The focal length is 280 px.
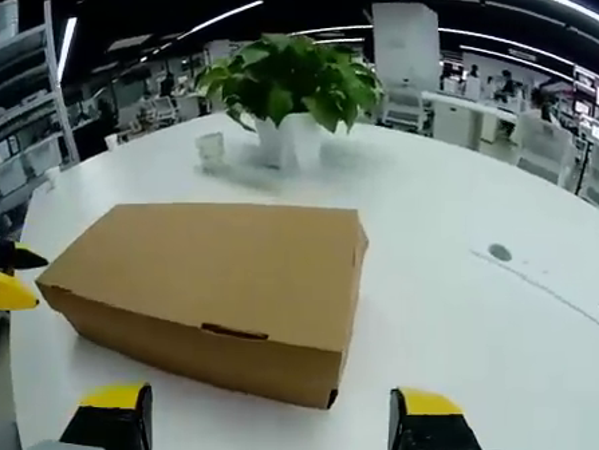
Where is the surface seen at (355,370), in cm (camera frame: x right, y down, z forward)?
(5.0, 12.0, 21.2)

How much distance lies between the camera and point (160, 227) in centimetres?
25.1

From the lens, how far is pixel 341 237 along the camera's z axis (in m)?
0.219

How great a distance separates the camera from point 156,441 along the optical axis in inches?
5.86

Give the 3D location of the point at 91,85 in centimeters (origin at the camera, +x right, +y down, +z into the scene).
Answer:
(-405.8, -305.7, 410.8)

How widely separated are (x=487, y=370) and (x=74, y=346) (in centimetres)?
42.9

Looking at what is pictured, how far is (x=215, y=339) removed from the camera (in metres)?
0.149

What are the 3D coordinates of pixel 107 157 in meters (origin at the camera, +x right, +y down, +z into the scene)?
(-0.842, -0.333, 1.037)

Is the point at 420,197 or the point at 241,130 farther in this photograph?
the point at 241,130

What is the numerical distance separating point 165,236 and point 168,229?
1.2 centimetres

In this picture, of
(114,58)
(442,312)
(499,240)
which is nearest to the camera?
(442,312)

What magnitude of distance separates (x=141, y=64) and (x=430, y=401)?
21.717 ft

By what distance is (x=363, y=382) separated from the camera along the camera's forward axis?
7.93 inches

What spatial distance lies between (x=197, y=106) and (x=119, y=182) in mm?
4680

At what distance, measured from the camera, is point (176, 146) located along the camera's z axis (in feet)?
3.114

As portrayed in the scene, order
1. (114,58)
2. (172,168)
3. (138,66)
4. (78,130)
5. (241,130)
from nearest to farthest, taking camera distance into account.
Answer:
(172,168) → (241,130) → (78,130) → (114,58) → (138,66)

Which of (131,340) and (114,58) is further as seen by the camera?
(114,58)

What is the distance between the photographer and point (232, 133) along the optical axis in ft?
3.366

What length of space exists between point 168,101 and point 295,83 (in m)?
5.032

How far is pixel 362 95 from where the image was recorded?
51.7 cm

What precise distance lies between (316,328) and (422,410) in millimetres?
76

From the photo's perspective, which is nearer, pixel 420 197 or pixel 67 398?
pixel 67 398

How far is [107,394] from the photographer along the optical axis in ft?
0.216
